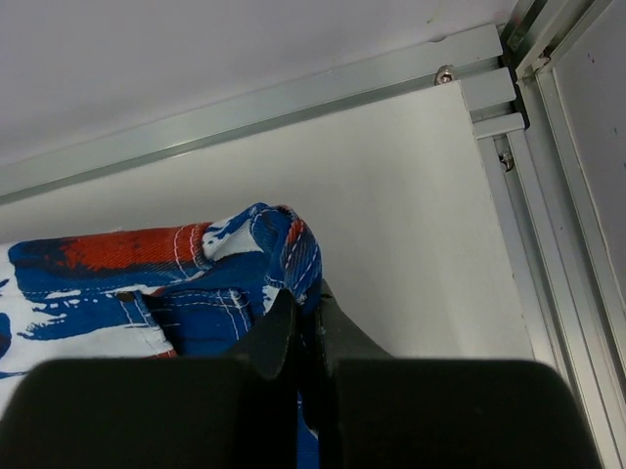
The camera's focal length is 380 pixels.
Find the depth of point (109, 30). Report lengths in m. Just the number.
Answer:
0.173
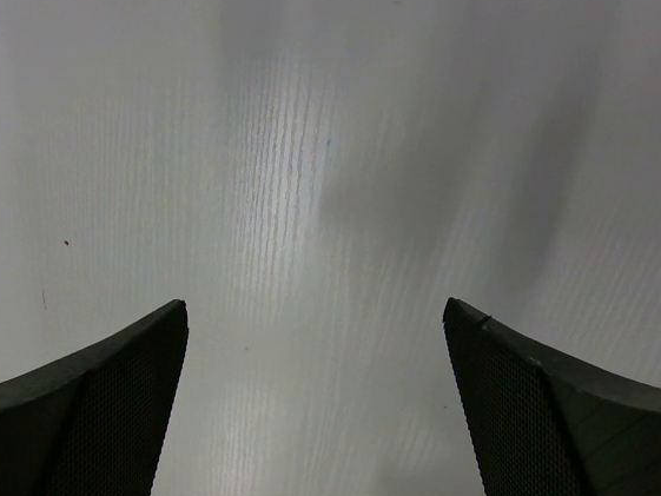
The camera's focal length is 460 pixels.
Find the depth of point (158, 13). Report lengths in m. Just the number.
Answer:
0.188
